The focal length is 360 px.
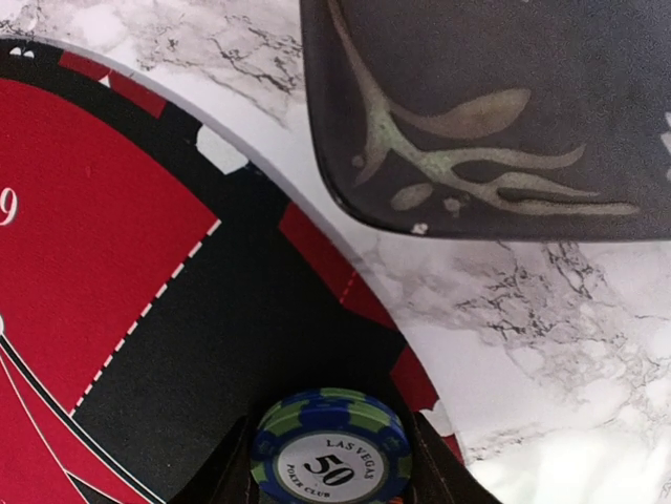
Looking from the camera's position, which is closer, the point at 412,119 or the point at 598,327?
the point at 412,119

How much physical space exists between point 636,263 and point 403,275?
9.1cm

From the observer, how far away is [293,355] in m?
0.092

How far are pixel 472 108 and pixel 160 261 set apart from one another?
0.086 m

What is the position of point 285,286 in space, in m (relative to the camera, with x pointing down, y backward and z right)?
(0.009, -0.090, -0.010)

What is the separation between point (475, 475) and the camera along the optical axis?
10.3 cm

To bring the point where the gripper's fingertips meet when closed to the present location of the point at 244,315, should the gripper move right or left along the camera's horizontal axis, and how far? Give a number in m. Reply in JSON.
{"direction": "left", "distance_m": 0.022}

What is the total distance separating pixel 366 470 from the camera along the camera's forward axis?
0.245 feet

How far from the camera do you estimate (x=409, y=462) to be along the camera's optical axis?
74 millimetres

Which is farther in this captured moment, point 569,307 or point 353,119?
point 569,307

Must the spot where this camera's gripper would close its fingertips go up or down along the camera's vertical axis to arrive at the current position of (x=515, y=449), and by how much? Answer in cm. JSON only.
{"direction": "down", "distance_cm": 1.9}

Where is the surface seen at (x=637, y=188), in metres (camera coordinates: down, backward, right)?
(-0.017, -0.075, 0.088)

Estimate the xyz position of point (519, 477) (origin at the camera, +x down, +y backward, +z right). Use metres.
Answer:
(0.086, -0.104, 0.072)

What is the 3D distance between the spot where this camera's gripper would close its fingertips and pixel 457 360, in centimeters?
4.2

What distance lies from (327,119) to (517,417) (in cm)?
10.8

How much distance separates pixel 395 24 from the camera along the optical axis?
7.2cm

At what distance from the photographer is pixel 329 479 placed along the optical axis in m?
0.076

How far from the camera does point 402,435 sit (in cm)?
7.5

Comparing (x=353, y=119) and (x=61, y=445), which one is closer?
(x=353, y=119)

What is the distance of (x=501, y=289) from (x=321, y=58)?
0.077m

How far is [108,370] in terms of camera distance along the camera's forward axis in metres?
0.091

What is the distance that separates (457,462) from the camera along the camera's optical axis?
6.6 centimetres

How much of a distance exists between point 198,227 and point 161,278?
0.057 ft

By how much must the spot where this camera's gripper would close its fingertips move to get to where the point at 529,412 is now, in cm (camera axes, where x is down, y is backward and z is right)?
(0.3, -0.7, 6.7)

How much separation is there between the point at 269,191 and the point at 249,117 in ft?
0.068
